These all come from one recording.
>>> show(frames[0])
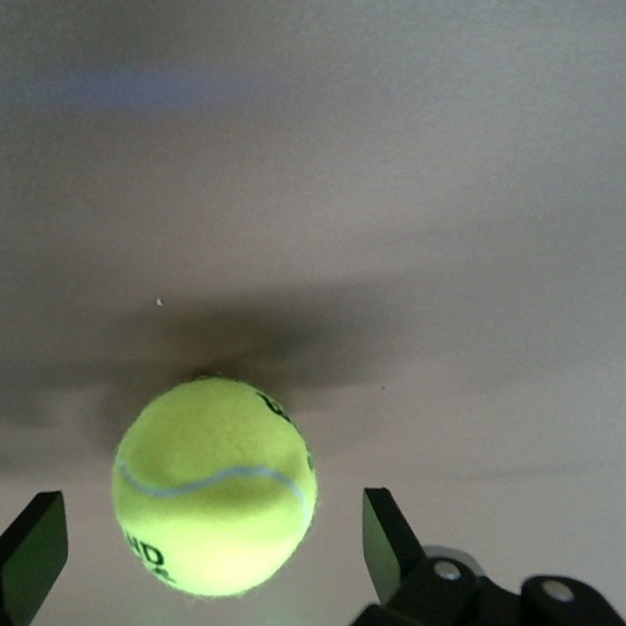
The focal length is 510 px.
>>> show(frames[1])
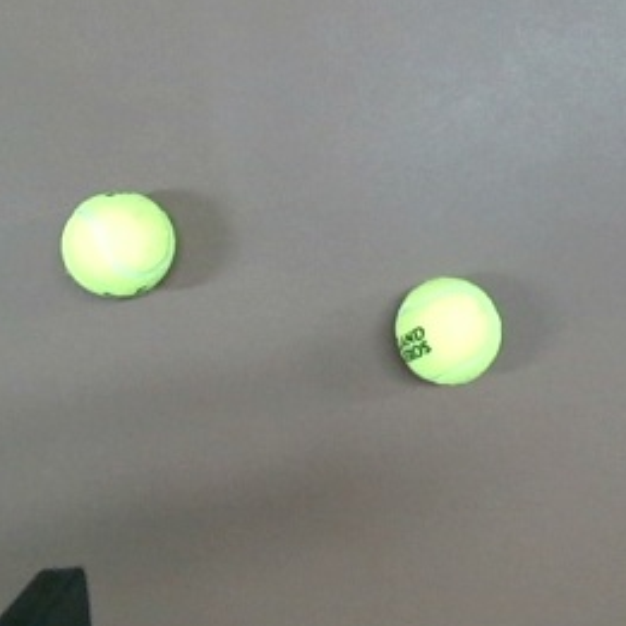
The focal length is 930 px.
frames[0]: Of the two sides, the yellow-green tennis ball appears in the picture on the left.
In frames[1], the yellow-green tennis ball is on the right.
